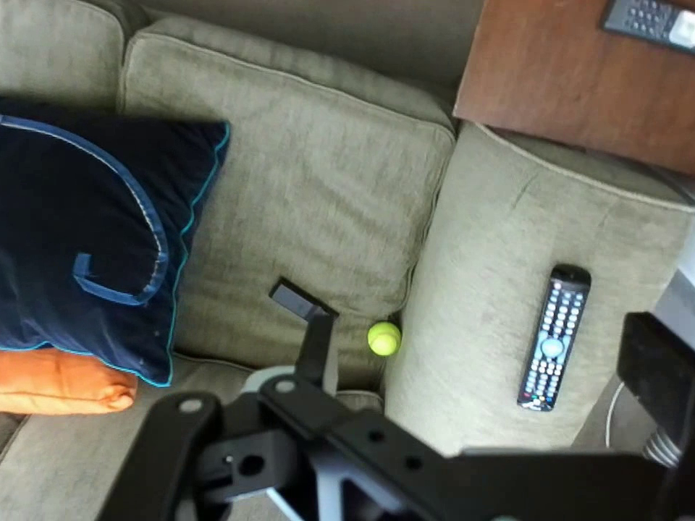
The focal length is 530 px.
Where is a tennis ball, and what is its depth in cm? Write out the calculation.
Position in the image: (385, 339)
Endpoints: (384, 321), (384, 357)
Apparent span = 357 - 321 = 36 px
True span ≈ 6.8 cm
Depth = focal length × true span / apparent span = 530 × 6.8 / 36 = 100.1 cm
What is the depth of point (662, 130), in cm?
70.1
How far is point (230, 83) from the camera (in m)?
0.921
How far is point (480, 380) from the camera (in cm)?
75.4
